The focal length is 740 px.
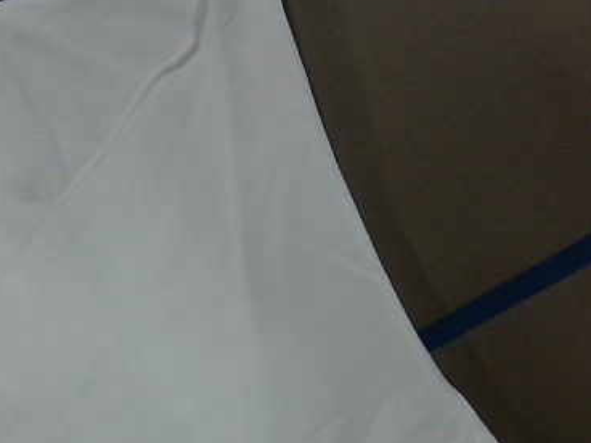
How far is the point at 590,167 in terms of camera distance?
29.3 centimetres

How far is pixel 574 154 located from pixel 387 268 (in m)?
0.09

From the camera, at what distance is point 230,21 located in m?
0.33

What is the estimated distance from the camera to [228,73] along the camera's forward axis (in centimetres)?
33.0

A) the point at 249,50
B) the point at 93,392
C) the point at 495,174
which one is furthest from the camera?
the point at 93,392

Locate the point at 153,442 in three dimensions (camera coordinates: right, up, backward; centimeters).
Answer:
(-6.6, -10.2, -34.0)

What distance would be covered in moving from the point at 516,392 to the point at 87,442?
7.80 inches

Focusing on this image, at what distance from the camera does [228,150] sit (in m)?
0.33

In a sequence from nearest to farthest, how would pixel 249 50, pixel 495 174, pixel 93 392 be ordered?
pixel 495 174 → pixel 249 50 → pixel 93 392

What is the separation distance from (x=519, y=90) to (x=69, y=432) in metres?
0.26

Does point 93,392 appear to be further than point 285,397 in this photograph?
Yes

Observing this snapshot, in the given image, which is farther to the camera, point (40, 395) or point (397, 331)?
point (40, 395)

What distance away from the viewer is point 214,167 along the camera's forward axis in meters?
0.33

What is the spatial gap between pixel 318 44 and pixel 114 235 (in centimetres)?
12.9

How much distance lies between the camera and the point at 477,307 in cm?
30.3

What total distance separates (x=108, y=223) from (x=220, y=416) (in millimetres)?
104

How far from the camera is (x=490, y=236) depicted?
11.91 inches

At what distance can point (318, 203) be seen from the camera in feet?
1.04

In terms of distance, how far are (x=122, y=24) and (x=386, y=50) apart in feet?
0.41

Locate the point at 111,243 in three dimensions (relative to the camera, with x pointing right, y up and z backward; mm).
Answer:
(-87, -10, -350)

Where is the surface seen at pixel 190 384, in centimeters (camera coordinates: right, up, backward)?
(-4.8, -7.4, -33.5)

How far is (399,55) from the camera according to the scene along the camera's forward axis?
315 mm

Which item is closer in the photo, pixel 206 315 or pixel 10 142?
pixel 206 315
